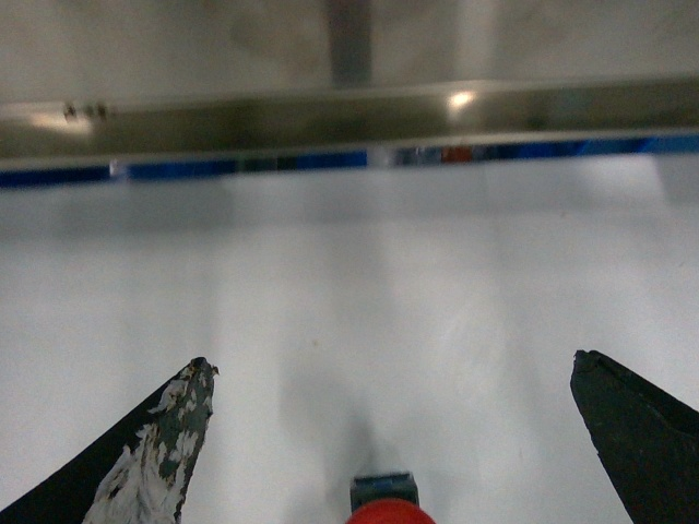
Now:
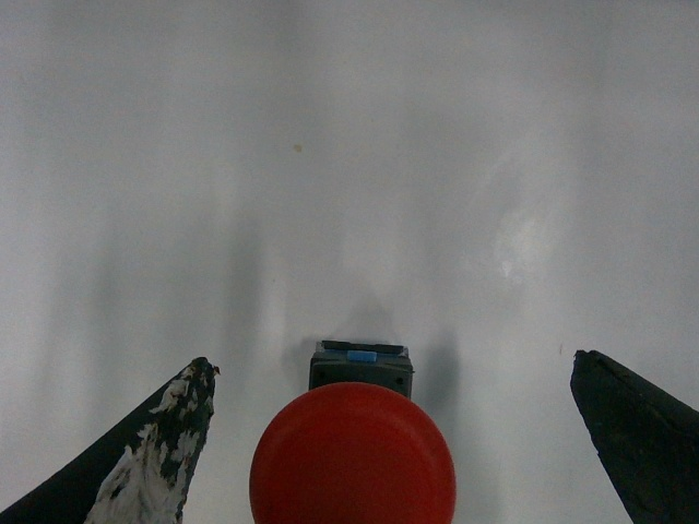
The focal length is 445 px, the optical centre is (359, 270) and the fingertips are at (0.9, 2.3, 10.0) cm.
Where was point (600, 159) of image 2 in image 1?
[515, 315]
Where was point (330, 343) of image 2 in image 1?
[359, 479]
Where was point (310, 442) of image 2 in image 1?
out of view
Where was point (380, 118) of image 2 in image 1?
[369, 315]
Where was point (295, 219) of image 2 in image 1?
[320, 392]
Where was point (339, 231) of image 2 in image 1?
[352, 396]
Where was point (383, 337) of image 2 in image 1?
[394, 468]
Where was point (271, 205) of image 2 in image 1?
[302, 385]
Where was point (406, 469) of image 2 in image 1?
out of view
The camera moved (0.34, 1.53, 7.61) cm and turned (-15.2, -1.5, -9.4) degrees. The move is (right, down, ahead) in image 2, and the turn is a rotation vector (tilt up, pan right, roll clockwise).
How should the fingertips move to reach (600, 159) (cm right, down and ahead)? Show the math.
Match in image 1: (515, 315)
Lens distortion: small
Without the rotation = (515, 315) rotated by (15.2, 1.5, 9.4) degrees = (529, 223)
Shift in x = 529 - 600 = -71 px
Pixels from centre = 529 - 359 = 170 px
Depth = (focal length × move right - pixels from centre × move ahead) / shift = (445 × 0.34 - 170 × 7.61) / (-71) = (151.3 - 1293.7) / (-71) = -1142.4 / (-71) = 16.1 cm
Right of the camera = (x - centre x) × depth / focal length = (600 - 359) × 16.1 / 445 = 8.7 cm
Down from the camera = (y - centre y) × depth / focal length = (159 - 270) × 16.1 / 445 = -4.0 cm
From the fingertips = (right, down, depth) - fingertips = (8.7, -4.0, 16.1) - (0.9, 2.3, 10.0) = (7.8, -6.3, 6.1) cm
Between the fingers? no
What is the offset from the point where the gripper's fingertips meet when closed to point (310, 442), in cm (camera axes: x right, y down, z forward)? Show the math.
Match in image 1: out of view, so can't triangulate
Depth ≈ 8.3 cm
Right of the camera = (x - centre x) × depth / focal length = (310 - 359) × 8.3 / 445 = -0.9 cm
Down from the camera = (y - centre y) × depth / focal length = (442 - 270) × 8.3 / 445 = 3.2 cm
From the fingertips = (right, down, depth) - fingertips = (-0.9, 3.2, 8.3) - (0.9, 2.3, 10.0) = (-1.8, 0.9, -1.7) cm
Between the fingers? yes
